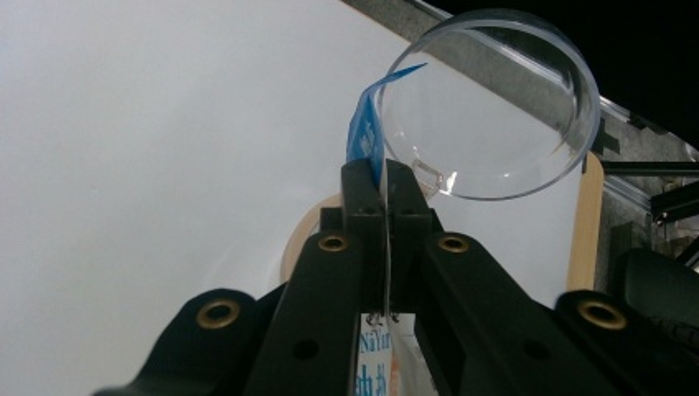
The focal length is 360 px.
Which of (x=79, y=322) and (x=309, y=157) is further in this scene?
(x=309, y=157)

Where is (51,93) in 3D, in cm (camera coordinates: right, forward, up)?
(-20.2, 24.1, 7.1)

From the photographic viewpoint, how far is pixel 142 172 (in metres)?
0.238

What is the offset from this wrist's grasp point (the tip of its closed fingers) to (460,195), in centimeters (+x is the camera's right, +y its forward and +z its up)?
(4.6, 5.5, -0.3)

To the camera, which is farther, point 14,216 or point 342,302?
point 14,216

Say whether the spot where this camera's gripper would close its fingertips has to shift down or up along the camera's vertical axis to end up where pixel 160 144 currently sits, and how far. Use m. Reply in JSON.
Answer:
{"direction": "up", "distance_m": 0.033}

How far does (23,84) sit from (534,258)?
1.327 feet

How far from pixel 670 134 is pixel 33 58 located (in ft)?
6.556

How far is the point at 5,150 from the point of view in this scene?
22.0 centimetres

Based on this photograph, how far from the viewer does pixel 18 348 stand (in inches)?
7.38

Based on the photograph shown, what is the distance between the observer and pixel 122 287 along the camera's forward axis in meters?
0.211

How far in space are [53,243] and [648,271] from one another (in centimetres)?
51.3

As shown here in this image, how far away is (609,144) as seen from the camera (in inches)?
54.95

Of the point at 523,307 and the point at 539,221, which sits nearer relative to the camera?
the point at 523,307

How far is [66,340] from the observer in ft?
0.637

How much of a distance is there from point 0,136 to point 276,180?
0.171 metres

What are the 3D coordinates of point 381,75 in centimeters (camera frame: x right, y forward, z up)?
(3.0, 33.2, 11.4)

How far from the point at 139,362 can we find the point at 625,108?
1696 millimetres

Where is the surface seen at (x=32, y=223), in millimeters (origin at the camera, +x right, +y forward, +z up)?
(-187, 210, -15)

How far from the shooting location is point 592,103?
11.8 centimetres

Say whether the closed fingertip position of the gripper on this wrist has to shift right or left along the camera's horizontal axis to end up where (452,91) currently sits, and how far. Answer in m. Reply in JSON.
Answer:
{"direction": "right", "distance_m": 0.037}

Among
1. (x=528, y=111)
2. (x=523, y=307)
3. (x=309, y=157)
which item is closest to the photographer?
(x=523, y=307)

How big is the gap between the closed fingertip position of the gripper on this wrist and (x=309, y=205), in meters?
0.160

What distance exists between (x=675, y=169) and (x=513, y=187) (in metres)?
1.455

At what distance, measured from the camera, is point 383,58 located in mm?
340

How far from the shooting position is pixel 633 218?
1273 millimetres

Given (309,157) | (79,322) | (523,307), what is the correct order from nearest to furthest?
1. (523,307)
2. (79,322)
3. (309,157)
